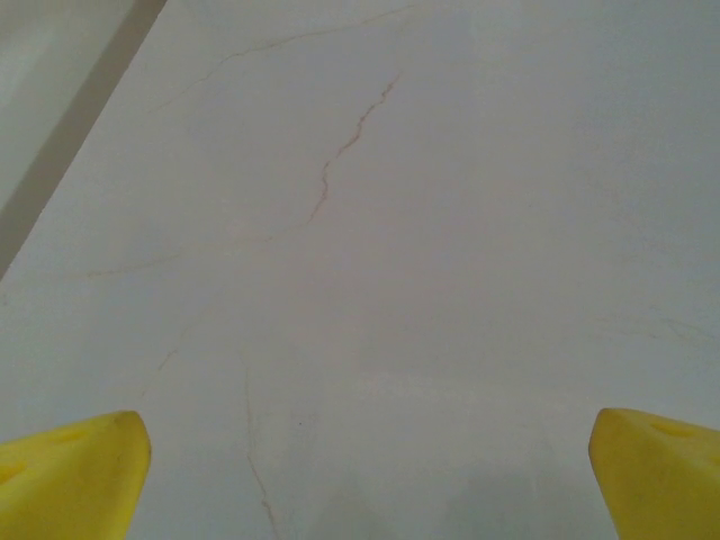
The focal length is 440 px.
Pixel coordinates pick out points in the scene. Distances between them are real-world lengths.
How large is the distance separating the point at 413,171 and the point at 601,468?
152 millimetres

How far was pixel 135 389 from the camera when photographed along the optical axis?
0.193m

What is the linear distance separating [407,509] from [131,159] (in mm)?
249

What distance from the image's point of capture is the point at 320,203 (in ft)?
0.712

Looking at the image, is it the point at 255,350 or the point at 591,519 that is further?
the point at 255,350

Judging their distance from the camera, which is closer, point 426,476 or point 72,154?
point 426,476

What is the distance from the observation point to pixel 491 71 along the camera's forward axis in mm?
230

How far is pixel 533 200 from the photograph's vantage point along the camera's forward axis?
0.619 feet

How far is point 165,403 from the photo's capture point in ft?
0.613

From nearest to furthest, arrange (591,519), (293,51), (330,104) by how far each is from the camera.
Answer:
1. (591,519)
2. (330,104)
3. (293,51)

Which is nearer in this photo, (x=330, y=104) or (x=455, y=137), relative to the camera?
(x=455, y=137)

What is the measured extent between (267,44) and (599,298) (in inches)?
10.03

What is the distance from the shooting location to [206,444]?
174 millimetres

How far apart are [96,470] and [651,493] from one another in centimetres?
9.7

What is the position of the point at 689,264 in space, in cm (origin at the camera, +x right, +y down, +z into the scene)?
(12.1, -0.2, 16.1)

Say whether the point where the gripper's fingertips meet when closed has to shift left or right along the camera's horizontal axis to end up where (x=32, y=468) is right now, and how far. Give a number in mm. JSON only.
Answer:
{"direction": "left", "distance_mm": 53}

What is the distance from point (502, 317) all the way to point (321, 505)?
0.094m

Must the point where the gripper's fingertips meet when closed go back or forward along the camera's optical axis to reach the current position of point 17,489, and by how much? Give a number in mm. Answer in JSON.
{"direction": "back", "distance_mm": 31}

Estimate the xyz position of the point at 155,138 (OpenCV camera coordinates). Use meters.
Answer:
(-0.128, -0.081, 0.274)

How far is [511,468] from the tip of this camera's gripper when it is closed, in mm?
77

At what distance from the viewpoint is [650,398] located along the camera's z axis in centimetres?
14.4

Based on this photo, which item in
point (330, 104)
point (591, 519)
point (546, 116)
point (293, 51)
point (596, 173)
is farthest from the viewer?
point (293, 51)

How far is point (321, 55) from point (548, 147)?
0.152 m

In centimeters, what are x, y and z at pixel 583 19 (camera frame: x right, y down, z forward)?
(11.8, -13.2, 23.1)

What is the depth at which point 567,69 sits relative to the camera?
21.8 centimetres

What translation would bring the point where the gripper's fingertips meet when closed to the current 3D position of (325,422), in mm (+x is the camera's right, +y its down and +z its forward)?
(-15, 23, 73)

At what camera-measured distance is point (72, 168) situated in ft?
0.922
